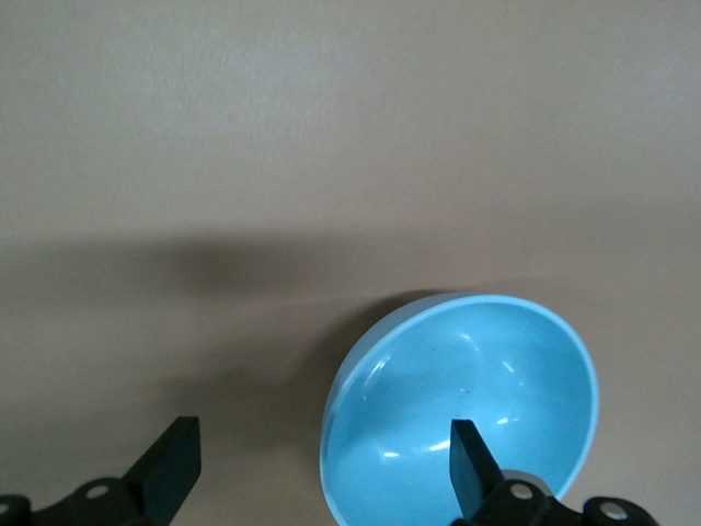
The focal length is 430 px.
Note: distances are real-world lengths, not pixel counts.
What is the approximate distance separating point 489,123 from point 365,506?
0.196m

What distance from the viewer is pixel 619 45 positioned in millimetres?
221

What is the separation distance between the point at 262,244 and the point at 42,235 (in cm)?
9.1

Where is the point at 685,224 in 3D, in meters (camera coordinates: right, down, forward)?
(0.203, -0.027, 0.258)

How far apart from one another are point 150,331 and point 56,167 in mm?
80

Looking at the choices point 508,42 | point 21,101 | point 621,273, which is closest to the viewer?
point 21,101

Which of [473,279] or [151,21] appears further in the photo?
[473,279]

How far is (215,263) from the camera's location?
19.6 centimetres

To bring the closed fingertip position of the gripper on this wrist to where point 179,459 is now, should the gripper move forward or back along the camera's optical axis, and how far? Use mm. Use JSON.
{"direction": "back", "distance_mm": 32}

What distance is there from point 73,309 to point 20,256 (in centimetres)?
3.0

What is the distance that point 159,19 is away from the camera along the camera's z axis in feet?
0.557

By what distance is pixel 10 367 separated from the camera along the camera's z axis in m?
0.185

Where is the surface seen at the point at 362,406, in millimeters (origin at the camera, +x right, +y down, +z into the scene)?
(4, 71, 216)

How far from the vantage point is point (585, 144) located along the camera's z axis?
22.9cm

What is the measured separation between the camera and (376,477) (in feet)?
0.705

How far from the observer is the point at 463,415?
23.4 cm

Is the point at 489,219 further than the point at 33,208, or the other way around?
the point at 489,219

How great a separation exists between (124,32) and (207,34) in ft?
0.104

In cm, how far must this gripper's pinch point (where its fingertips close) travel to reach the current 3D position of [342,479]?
4.3

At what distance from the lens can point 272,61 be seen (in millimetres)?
183

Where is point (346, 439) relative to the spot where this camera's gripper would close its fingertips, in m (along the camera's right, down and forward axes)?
(0.007, 0.022, 0.043)

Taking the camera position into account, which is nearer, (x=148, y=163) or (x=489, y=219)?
(x=148, y=163)

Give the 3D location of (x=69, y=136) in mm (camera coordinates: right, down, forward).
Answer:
(-116, -53, 171)

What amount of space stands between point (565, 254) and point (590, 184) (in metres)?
0.041

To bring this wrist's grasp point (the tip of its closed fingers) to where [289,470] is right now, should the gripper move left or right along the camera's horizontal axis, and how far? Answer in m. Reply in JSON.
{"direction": "left", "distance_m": 0.025}

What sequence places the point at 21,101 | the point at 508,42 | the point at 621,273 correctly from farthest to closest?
1. the point at 621,273
2. the point at 508,42
3. the point at 21,101

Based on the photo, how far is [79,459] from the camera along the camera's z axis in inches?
7.94
